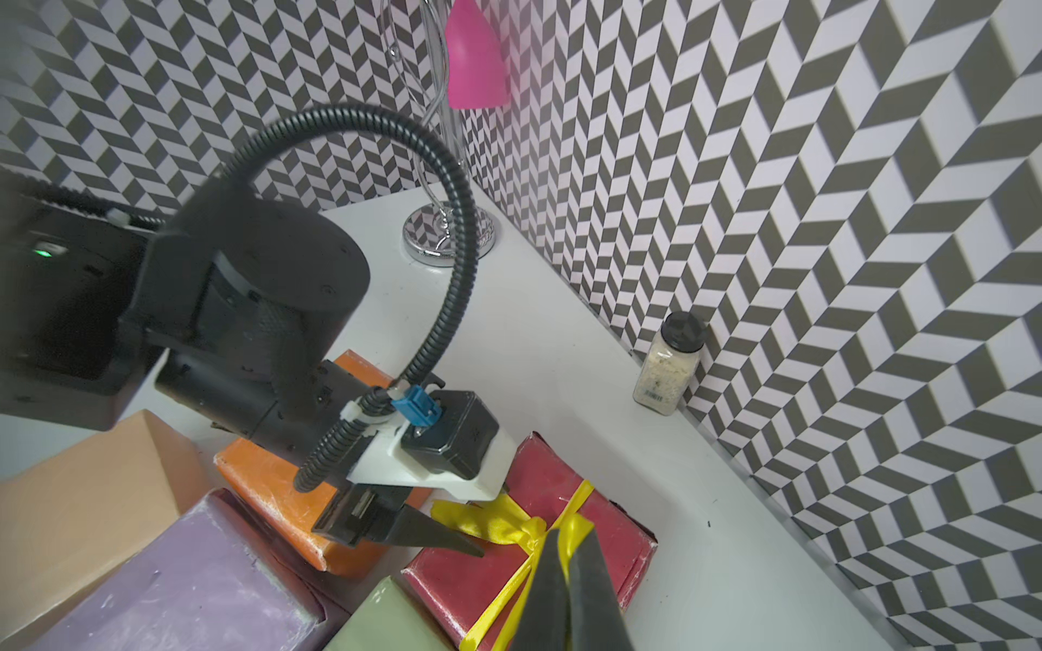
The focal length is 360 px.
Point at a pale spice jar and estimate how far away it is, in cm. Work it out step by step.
Position in the image: (671, 360)
Opposite edges: (652, 408), (690, 314)
Apparent size = sqrt((690 - 652)^2 + (408 - 314)^2) = 101 px
Real size: about 11.6 cm
Depth = focal length * real size / apparent size = 360 * 11.6 / 101 = 41.3 cm
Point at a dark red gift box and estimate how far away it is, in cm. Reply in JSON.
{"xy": [457, 581], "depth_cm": 25.3}
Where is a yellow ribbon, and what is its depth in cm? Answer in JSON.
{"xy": [497, 521], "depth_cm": 27.1}
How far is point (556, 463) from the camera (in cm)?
31.7
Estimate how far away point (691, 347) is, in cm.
37.6
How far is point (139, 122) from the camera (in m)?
0.498
